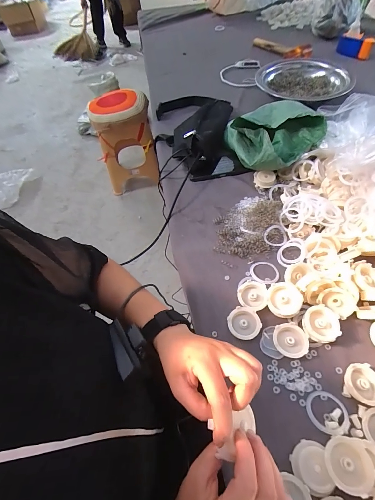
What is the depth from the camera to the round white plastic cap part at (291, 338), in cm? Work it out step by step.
Opposite edges: (272, 340), (309, 340)
Actual size parallel to the image plane ≈ 5.9 cm
Size in the image = 309 - 272 = 37 px
Focal length ≈ 250 px
Depth = focal length · actual size / size in the image = 250 · 5.9 / 37 = 39.9 cm
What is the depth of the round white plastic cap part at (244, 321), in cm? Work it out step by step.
Opposite edges: (227, 323), (261, 323)
Actual size parallel to the image plane ≈ 5.9 cm
Size in the image = 261 - 227 = 34 px
Depth = focal length · actual size / size in the image = 250 · 5.9 / 34 = 43.4 cm
